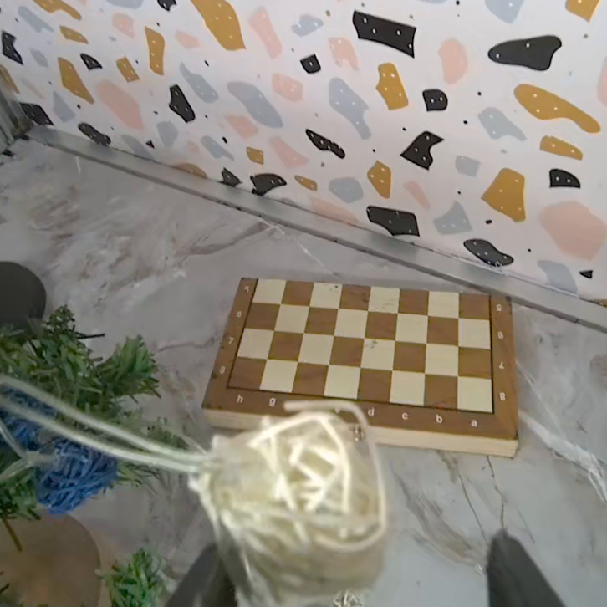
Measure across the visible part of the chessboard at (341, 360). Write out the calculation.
True size ≈ 23.9 cm
Edges: (219, 349), (516, 376)
Size in pixels = √((516 − 219)² + (376 − 349)²) = 298 px
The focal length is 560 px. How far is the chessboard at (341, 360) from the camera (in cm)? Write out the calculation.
Distance from the camera = focal length × true size ÷ size in pixels = 560 × 23.9 ÷ 298 = 44.9 cm
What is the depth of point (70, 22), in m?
0.579
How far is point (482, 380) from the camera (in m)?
0.435
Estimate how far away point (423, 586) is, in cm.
37.8
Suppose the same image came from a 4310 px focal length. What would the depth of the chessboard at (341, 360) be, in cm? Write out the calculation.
Distance from the camera = focal length × true size ÷ size in pixels = 4310 × 23.9 ÷ 298 = 345.7 cm
